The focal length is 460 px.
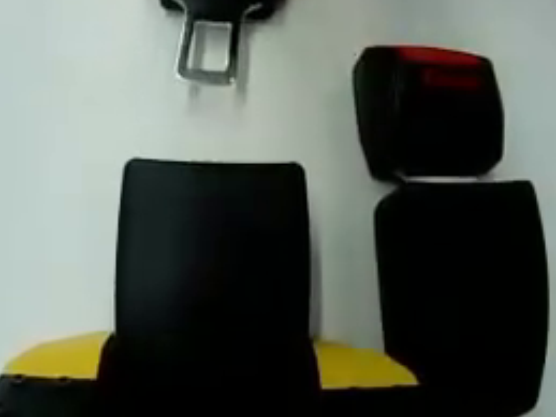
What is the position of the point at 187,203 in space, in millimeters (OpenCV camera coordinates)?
(-22, -1, 109)

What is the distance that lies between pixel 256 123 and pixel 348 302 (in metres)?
0.070

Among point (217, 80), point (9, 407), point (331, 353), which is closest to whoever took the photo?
point (9, 407)

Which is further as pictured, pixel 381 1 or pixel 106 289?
pixel 381 1

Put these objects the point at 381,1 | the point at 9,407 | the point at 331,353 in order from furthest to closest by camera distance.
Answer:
the point at 381,1, the point at 331,353, the point at 9,407

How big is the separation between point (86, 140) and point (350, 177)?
94 mm

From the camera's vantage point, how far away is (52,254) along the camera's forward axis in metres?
0.134

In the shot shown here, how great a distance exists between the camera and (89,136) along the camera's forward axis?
149 mm

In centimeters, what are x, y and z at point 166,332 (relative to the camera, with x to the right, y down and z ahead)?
(-2.5, 2.9, 10.1)

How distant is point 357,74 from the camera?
0.156 metres

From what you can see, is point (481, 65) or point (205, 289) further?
point (481, 65)

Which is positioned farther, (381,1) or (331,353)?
(381,1)

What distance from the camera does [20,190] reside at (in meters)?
0.138

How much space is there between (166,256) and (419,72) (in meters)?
0.096

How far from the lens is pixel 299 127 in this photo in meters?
0.164

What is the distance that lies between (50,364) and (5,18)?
153 mm

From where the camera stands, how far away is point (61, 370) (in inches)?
3.41

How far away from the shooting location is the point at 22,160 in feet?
0.465

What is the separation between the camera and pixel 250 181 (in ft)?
0.371

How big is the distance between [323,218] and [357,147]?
1.22 inches

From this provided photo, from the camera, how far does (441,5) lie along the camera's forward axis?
0.658ft

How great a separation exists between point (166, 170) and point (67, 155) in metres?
0.058

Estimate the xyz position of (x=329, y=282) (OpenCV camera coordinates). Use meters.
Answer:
(0.017, 0.024, 0.147)
